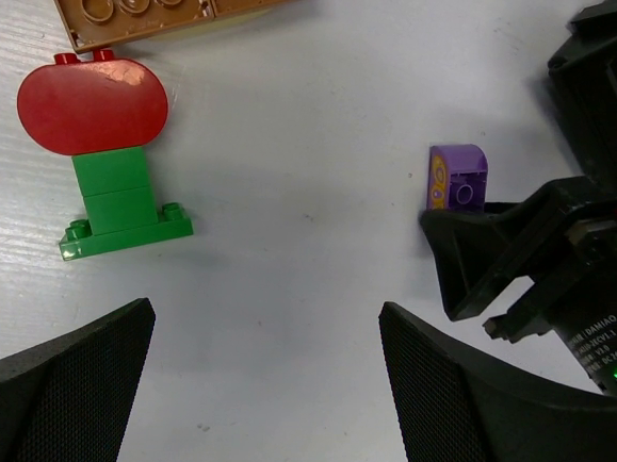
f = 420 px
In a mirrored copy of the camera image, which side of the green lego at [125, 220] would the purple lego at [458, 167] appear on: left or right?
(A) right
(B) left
B
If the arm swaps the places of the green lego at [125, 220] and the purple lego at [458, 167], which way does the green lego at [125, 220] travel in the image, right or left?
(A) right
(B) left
A
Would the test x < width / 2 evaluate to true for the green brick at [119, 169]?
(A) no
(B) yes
B
